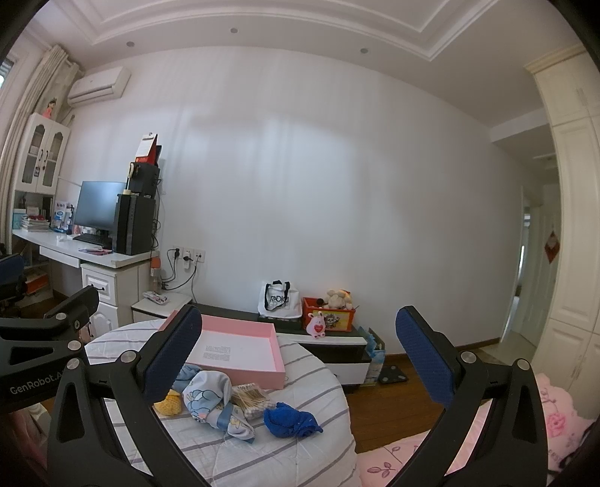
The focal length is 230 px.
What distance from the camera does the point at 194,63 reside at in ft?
4.803

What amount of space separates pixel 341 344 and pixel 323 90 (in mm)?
1897

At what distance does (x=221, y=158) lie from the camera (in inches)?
60.20

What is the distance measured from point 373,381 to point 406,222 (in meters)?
1.249

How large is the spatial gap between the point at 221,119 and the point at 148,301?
55.26 inches

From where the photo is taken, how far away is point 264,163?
156.6cm

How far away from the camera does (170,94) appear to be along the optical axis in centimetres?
145.6

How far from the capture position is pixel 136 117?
1.426m

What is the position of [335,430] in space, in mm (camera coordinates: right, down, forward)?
(61, 307, 277)

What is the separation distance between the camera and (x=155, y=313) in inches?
43.84

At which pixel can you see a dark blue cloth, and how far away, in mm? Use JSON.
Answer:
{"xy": [290, 419], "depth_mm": 262}

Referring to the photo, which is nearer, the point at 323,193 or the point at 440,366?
the point at 440,366

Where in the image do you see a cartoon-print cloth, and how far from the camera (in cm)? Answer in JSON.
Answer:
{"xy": [210, 401], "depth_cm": 26.2}

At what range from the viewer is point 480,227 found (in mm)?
1819

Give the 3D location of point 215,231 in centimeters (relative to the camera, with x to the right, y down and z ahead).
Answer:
(-57.2, -6.8, 154.1)

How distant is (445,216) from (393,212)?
57.7 cm

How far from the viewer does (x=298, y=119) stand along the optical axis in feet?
5.201

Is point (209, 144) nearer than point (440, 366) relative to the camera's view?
No
